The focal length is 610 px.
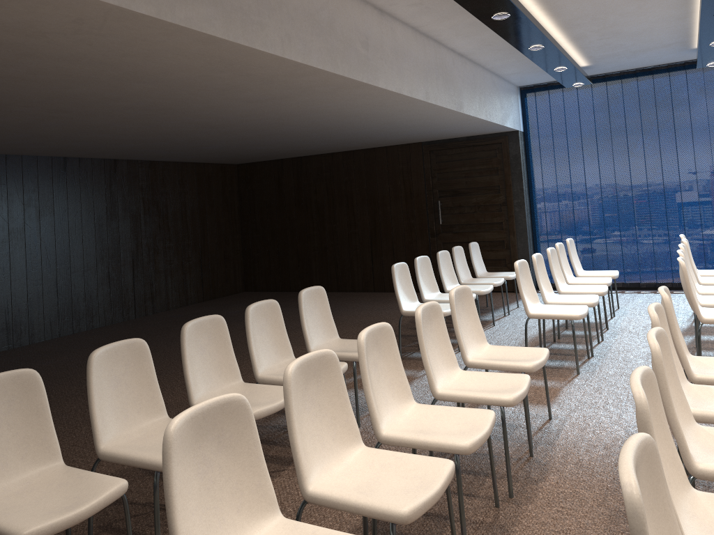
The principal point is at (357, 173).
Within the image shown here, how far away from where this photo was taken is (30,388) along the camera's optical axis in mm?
2589

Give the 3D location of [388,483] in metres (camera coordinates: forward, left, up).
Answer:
(2.25, -0.12, -1.14)

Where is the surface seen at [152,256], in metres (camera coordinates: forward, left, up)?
(9.80, 3.28, -1.34)

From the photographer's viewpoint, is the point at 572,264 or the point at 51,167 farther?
the point at 51,167

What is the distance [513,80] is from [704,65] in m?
2.43

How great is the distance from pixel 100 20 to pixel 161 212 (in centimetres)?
750

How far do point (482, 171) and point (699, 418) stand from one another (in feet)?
23.0

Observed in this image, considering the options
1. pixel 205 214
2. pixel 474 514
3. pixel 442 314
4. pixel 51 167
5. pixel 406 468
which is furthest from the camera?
pixel 205 214

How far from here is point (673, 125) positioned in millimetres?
8504

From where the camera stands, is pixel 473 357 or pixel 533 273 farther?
pixel 533 273

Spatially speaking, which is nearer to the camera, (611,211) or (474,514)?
(474,514)

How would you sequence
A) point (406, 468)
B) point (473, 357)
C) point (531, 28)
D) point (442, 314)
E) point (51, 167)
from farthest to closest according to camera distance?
point (51, 167), point (531, 28), point (473, 357), point (442, 314), point (406, 468)

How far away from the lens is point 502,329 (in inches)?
268

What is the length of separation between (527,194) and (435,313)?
6.26 m

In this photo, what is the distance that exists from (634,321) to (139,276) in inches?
277

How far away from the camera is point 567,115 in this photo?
360 inches

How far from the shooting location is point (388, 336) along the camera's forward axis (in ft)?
10.0

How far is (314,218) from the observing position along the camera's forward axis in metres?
11.0

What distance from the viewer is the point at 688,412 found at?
2520mm

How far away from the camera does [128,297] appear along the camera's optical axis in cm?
932

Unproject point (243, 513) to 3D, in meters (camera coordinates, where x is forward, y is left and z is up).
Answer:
(1.94, 0.36, -1.08)

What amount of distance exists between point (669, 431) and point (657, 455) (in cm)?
65

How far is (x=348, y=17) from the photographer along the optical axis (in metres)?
4.74
